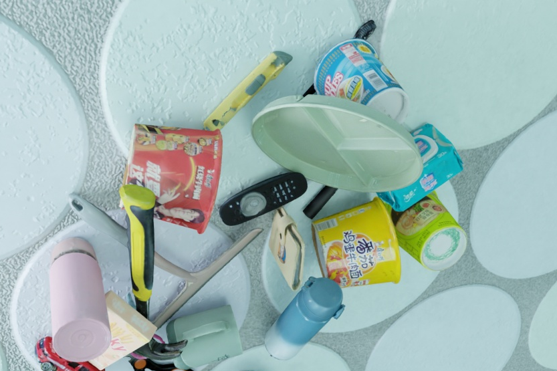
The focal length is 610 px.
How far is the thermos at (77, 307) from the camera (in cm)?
78.5
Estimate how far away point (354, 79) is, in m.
0.752
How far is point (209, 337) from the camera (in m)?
0.907
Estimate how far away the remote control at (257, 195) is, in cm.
89.6
